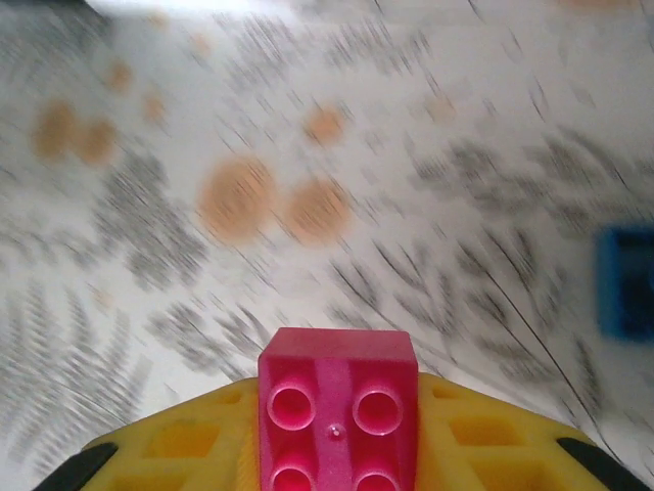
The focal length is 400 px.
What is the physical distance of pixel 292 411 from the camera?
7.5 centimetres

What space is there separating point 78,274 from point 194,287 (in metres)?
0.081

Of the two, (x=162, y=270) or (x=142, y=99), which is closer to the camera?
(x=162, y=270)

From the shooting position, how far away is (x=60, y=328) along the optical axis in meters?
0.217

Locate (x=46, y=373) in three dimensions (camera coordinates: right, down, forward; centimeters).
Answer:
(-15.6, 7.1, 21.7)

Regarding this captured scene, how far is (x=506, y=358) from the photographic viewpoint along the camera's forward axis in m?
0.135

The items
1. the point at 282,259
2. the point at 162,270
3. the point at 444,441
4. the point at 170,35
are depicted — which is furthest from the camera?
the point at 170,35

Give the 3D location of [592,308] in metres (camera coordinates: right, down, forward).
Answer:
(0.085, 0.020, 0.128)

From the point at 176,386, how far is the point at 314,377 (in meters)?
0.135

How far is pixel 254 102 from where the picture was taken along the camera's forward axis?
18.9 centimetres

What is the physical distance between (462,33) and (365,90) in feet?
0.142

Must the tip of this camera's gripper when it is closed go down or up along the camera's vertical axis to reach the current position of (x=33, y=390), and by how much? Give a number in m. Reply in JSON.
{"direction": "down", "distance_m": 0.045}

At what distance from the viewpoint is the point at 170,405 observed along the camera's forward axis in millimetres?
184

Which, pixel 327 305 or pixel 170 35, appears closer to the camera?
pixel 327 305

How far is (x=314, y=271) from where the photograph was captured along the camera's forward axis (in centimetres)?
16.6

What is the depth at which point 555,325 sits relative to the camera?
5.17 inches

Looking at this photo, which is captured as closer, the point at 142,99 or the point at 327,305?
the point at 327,305

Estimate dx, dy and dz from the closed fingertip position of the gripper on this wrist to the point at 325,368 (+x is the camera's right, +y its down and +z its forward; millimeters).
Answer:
(-2, -13, -19)

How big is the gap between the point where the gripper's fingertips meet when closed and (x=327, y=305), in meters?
0.070

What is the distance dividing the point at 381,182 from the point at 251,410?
109 mm

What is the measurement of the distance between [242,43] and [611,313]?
19.1 centimetres

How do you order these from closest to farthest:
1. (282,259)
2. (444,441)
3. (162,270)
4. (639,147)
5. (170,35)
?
1. (444,441)
2. (639,147)
3. (282,259)
4. (162,270)
5. (170,35)

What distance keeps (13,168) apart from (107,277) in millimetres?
117

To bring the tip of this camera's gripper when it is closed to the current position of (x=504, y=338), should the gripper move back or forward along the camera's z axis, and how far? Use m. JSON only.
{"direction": "forward", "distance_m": 0.043}

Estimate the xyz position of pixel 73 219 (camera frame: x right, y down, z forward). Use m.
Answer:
(-0.147, -0.015, 0.225)

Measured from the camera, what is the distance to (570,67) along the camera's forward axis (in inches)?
5.52

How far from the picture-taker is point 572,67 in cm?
14.0
